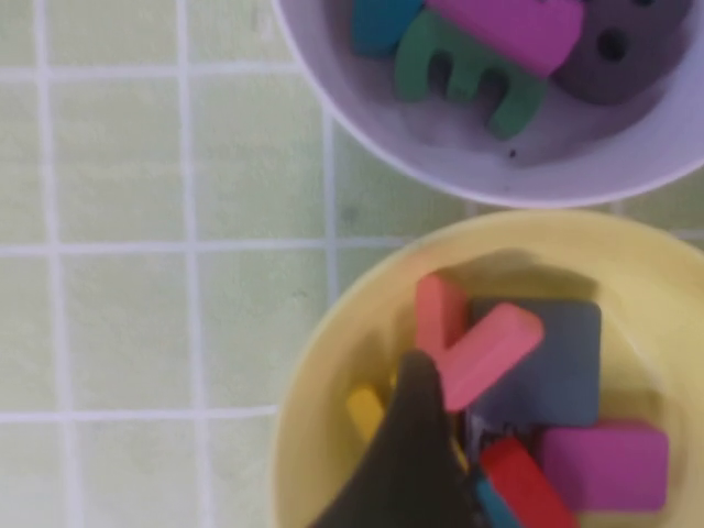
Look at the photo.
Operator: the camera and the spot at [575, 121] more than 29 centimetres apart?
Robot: No.
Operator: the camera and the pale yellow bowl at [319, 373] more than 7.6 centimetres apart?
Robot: Yes.
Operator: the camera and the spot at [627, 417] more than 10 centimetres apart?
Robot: Yes.
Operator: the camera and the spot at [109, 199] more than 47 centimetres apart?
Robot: No.
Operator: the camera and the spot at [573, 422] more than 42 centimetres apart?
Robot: No.
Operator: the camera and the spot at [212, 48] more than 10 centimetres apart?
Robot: Yes.
